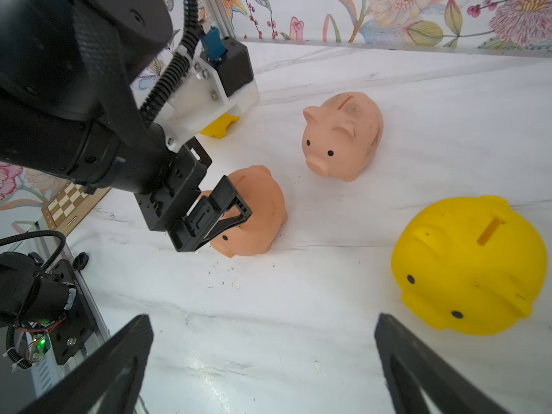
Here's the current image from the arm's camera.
the peach-pink piggy bank at (247, 239) sideways correction ... Left 2cm.
